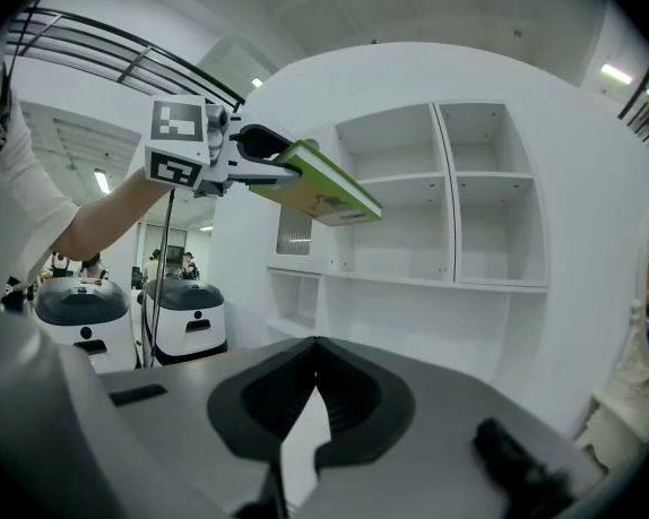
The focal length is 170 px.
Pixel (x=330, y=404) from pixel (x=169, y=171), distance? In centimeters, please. Just about 24.5 cm.
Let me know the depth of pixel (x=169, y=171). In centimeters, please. 12.2 cm or so.
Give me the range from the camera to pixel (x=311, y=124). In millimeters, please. Pixel (x=311, y=124) sits about 1029 mm away.
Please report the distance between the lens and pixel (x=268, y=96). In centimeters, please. The depth is 144.6 cm.
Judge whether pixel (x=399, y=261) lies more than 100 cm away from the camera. no
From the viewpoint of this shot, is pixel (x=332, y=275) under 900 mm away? yes
